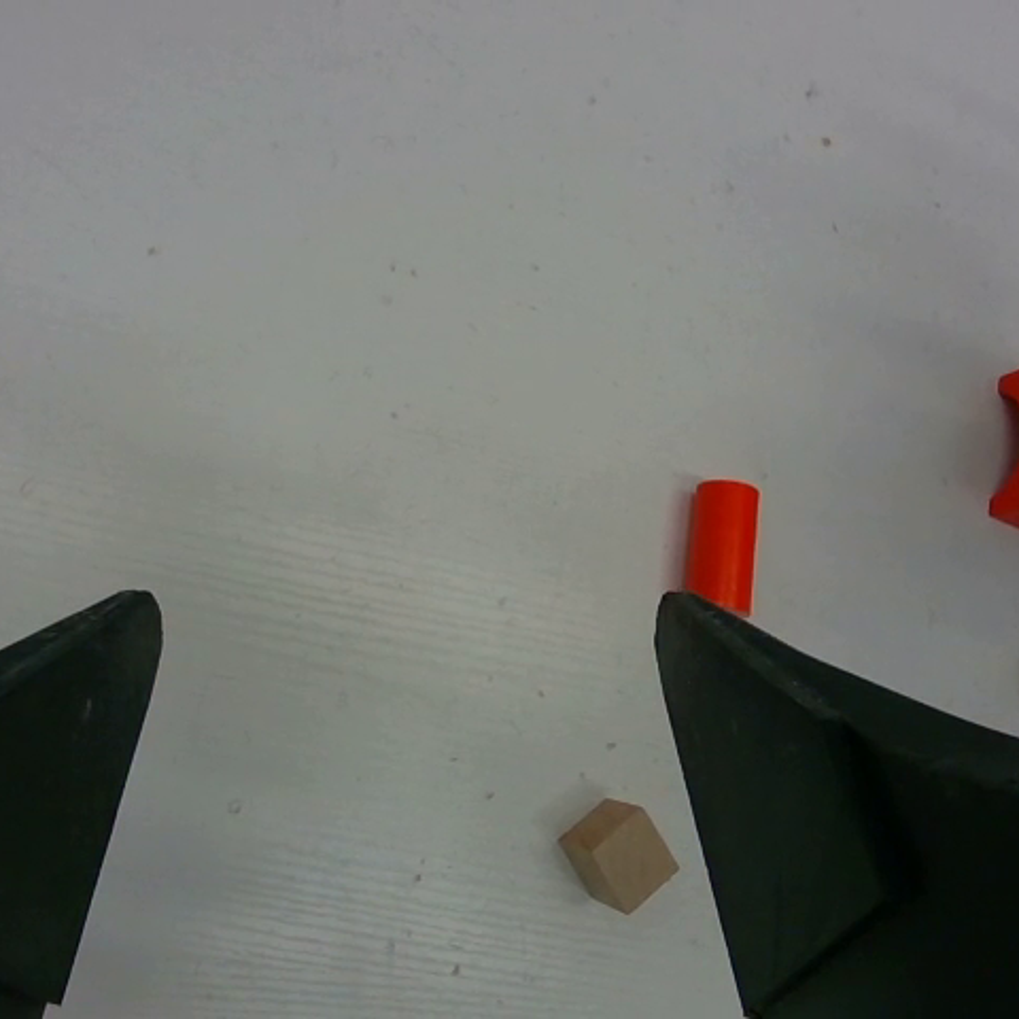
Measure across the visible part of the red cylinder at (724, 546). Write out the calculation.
Actual size: about 2.7 cm
Opposite edges: (685, 543), (757, 549)
Size in the image = sqrt((757 - 685)^2 + (549 - 543)^2) = 72 px
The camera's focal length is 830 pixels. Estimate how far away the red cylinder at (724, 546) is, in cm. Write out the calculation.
Depth = focal length * actual size / size in the image = 830 * 2.7 / 72 = 31.1 cm
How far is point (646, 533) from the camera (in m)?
0.329
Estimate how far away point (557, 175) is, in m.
0.354
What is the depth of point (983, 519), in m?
0.391
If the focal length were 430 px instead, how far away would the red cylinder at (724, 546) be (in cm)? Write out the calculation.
Depth = focal length * actual size / size in the image = 430 * 2.7 / 72 = 16.1 cm
